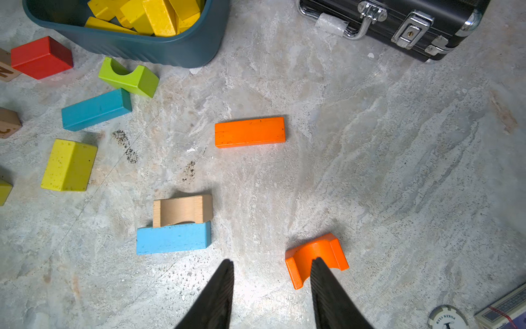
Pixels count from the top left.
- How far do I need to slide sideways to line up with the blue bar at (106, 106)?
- The lateral shift required before the jaws line up with the blue bar at (106, 106) is 8.6 in to the left.
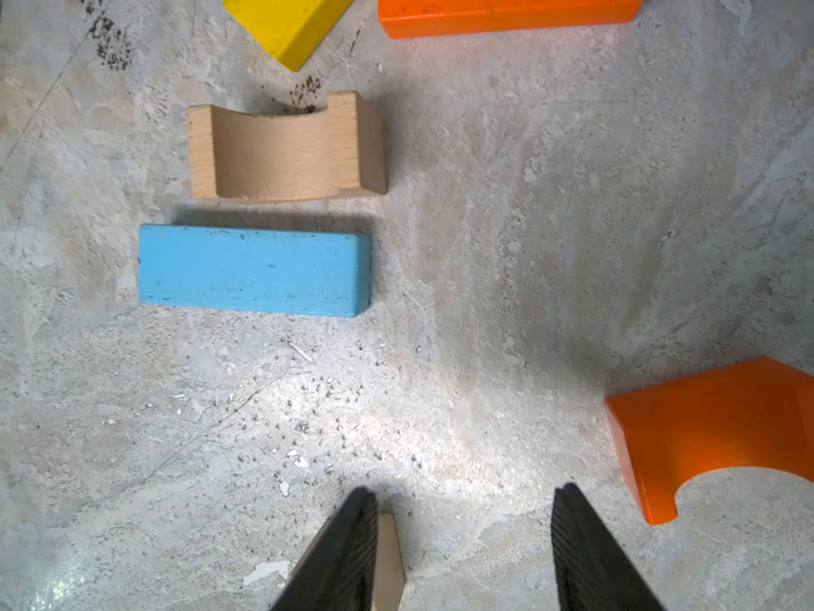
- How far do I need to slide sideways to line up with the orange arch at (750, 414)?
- The lateral shift required before the jaws line up with the orange arch at (750, 414) is 3.9 in to the right.
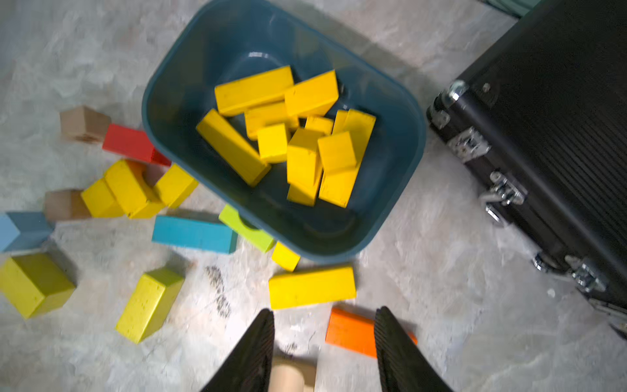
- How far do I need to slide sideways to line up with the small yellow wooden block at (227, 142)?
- The lateral shift required before the jaws line up with the small yellow wooden block at (227, 142) is 4.0 in to the left.
